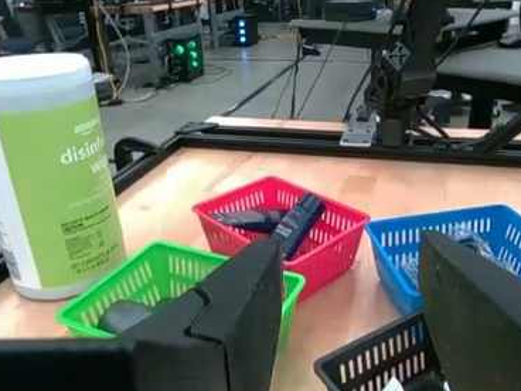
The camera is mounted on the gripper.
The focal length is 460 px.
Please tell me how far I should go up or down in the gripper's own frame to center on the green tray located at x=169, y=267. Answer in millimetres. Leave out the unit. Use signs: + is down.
181
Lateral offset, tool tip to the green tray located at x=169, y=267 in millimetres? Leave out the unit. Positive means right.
-141
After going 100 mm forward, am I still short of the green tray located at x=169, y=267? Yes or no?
yes
